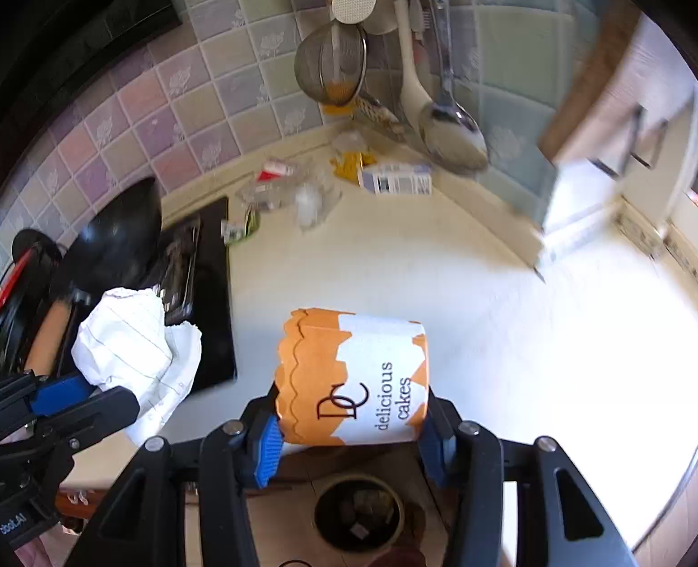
Between the surface at column 508, row 117 and the surface at column 260, row 87, the lens is nearest to the surface at column 508, row 117.
The surface at column 557, row 426 has a depth from the camera of 16 cm.
The picture puts the surface at column 180, row 318 at a depth of 30 cm.
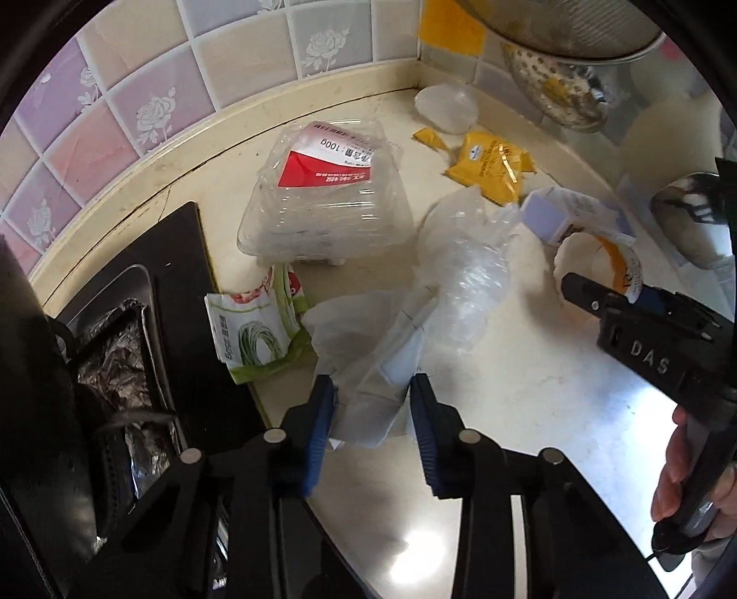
Between the surface at column 316, row 108 and the surface at column 169, row 328, the lens is nearest to the surface at column 169, row 328.
The surface at column 469, row 107 has a depth from the camera of 22 cm.
The picture puts the surface at column 560, row 253 at a depth of 16 cm.
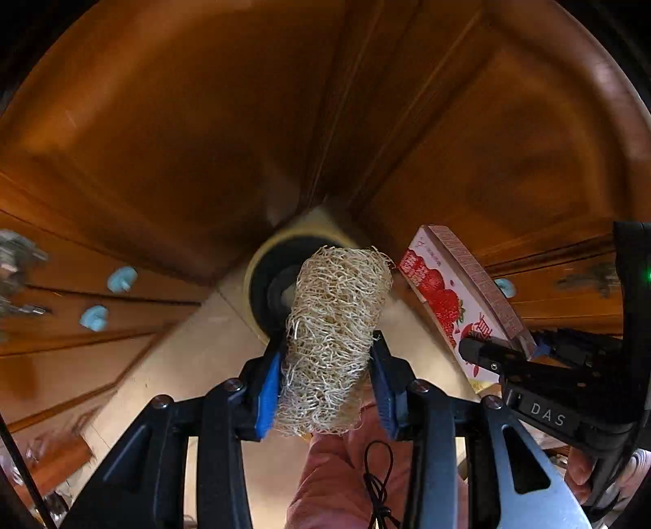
Between the surface at column 493, row 179 and the surface at column 172, row 331, the lens is nearest to the surface at column 493, row 179.
The surface at column 441, row 396 has a depth from the camera of 7 cm.
The picture puts the surface at column 210, row 195 at a depth of 24 cm.
